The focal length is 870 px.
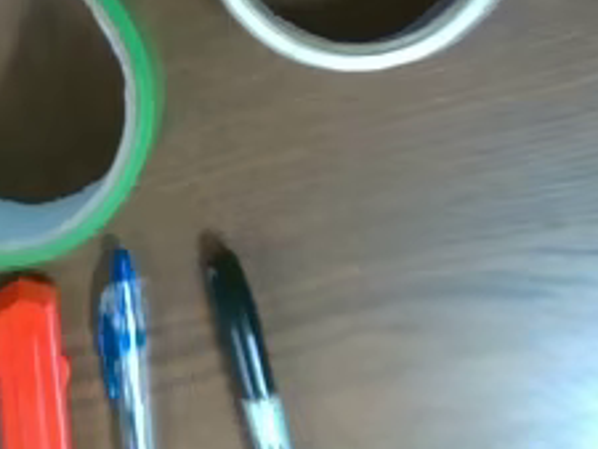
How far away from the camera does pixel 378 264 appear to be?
29.2 cm

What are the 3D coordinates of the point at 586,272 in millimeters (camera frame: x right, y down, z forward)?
(93, 16, 300)

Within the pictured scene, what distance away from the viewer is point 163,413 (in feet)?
0.979

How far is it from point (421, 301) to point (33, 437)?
0.139 m

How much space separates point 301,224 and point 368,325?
1.66 inches

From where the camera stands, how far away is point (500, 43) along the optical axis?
0.915 feet

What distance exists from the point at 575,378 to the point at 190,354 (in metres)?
0.132

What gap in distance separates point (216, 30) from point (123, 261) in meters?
0.080

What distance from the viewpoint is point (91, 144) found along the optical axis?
27.3 centimetres

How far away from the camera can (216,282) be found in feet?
0.925

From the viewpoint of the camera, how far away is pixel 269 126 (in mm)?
278

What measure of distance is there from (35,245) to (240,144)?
7.8 centimetres

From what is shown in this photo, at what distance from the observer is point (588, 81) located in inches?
11.20

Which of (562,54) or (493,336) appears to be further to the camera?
(493,336)

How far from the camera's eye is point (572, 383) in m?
0.310

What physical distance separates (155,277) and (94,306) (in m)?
0.023

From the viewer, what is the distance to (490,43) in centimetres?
27.8

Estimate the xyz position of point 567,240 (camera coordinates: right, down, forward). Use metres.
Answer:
(0.086, 0.005, 0.297)

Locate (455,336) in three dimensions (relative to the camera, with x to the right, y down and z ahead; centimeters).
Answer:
(5.2, 3.8, 30.1)
